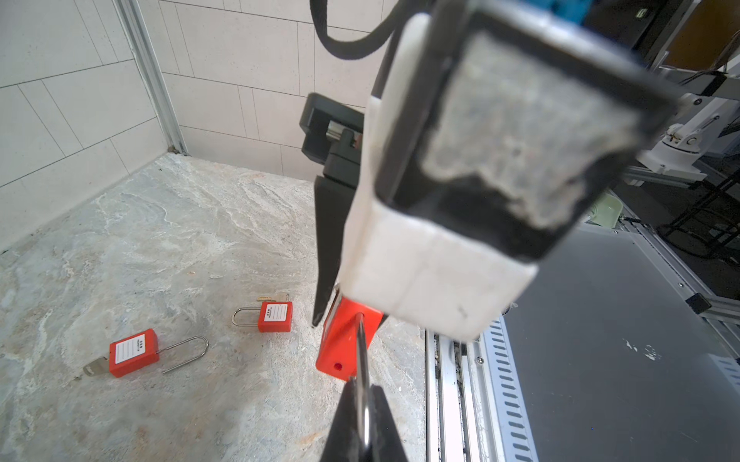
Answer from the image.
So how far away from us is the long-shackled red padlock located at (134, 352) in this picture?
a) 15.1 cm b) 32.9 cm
b) 32.9 cm
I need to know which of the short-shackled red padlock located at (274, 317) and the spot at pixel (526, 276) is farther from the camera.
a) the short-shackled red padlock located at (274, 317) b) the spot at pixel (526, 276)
a) the short-shackled red padlock located at (274, 317)
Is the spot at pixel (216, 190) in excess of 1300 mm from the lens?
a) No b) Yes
a) No
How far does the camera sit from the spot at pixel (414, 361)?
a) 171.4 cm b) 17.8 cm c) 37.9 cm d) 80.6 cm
c) 37.9 cm
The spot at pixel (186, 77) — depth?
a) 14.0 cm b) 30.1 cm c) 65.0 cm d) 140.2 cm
c) 65.0 cm
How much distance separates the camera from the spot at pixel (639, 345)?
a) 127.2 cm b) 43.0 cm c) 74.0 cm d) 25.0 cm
b) 43.0 cm
